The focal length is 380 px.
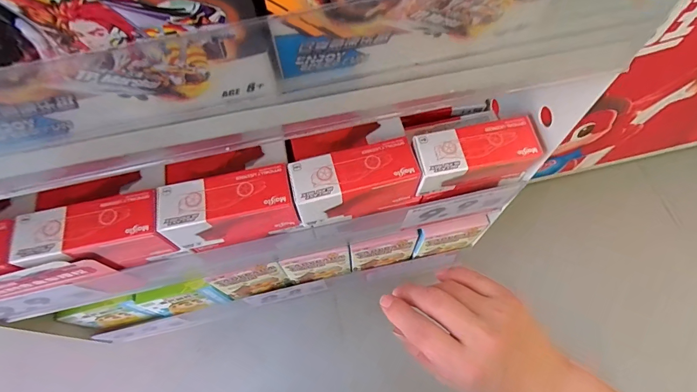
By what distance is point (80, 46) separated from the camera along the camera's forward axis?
0.400 feet

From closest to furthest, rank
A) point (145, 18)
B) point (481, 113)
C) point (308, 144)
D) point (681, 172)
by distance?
point (145, 18), point (308, 144), point (481, 113), point (681, 172)

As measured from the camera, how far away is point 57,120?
0.15 meters

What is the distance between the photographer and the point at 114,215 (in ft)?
0.81

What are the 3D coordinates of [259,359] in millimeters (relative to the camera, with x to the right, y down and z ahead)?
(-135, 249, 593)

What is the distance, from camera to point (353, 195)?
25.8 centimetres

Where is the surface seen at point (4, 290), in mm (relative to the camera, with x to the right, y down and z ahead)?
(-228, 63, 261)

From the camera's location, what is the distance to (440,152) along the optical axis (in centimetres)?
26.0

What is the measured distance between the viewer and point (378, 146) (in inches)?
10.51

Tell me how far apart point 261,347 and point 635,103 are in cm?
60.0

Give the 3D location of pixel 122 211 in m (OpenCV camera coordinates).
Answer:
(-0.145, 0.010, 0.249)

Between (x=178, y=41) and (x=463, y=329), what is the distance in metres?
0.22

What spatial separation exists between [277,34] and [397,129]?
167mm

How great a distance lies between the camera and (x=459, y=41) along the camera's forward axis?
166 millimetres

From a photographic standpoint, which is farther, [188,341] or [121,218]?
[188,341]

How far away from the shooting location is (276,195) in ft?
0.83

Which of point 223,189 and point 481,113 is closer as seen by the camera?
point 223,189

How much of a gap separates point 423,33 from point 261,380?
57.5 centimetres

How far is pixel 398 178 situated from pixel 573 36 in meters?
0.13

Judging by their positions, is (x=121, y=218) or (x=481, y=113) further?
(x=481, y=113)

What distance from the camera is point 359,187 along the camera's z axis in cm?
25.5

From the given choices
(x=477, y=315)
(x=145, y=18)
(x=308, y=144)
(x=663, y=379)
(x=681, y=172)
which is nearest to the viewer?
(x=145, y=18)

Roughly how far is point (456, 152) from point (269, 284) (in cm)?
27.0
